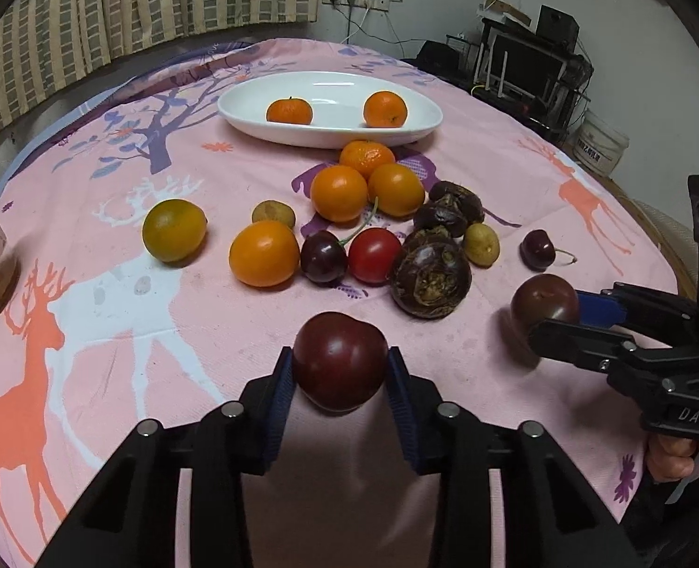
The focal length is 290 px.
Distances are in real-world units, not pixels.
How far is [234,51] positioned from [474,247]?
0.63 m

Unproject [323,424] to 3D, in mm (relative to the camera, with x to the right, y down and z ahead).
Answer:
(-11, 60, 114)

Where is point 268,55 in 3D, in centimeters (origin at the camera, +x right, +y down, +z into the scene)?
(-18.4, -53.9, 50.2)

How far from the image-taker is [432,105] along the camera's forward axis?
0.30 metres

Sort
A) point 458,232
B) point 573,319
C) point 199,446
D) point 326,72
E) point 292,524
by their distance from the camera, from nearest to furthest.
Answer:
point 199,446 < point 292,524 < point 573,319 < point 458,232 < point 326,72

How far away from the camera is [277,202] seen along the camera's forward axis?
166 millimetres

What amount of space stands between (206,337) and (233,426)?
73 millimetres

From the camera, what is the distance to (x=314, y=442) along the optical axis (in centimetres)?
10.8

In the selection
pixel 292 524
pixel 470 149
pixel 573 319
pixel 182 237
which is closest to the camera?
pixel 292 524

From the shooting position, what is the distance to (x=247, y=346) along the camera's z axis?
0.13m

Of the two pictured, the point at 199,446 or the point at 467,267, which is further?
the point at 467,267

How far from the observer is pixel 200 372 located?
0.12m

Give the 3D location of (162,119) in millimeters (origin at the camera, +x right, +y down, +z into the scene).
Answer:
(-255, -229, 288)

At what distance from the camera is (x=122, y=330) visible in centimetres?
12.3

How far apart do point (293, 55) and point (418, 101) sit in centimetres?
44.2

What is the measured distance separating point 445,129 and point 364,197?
0.767 feet

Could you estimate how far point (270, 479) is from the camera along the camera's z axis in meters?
0.10

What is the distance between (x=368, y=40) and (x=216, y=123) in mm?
1171

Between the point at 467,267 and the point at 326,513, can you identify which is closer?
the point at 326,513

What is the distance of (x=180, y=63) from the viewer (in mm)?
368

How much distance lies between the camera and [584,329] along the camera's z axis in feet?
0.30
